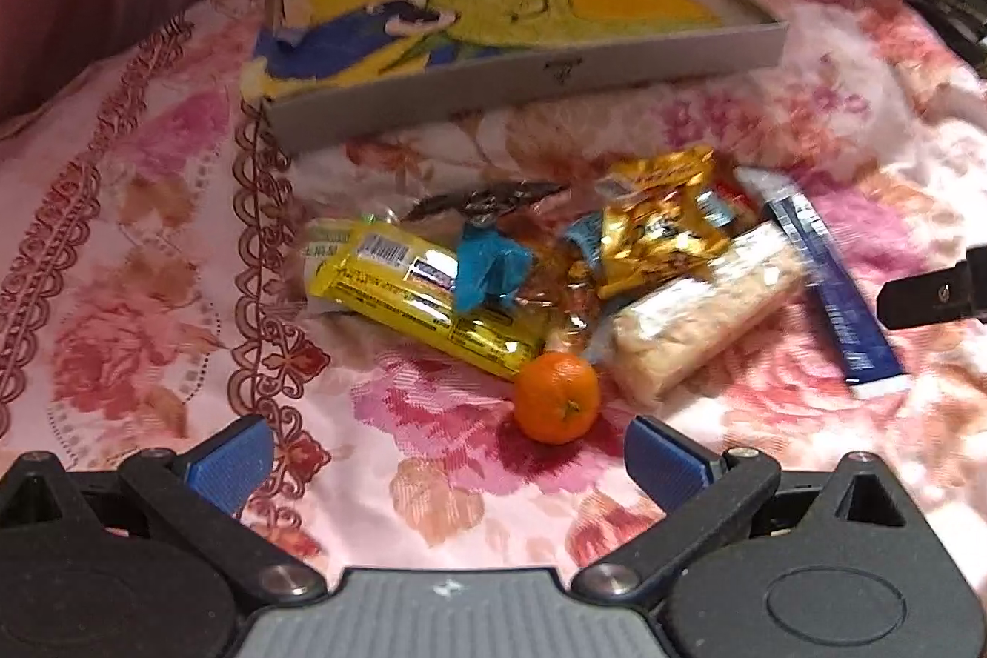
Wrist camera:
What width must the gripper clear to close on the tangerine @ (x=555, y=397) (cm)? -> about 3.7 cm
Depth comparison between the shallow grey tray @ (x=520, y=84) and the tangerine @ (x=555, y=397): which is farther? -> the shallow grey tray
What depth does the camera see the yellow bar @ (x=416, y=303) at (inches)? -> about 9.8 in
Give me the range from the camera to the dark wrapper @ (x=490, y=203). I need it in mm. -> about 284 mm
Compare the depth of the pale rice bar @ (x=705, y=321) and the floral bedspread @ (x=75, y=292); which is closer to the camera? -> the pale rice bar
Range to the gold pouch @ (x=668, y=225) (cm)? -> about 25.1 cm
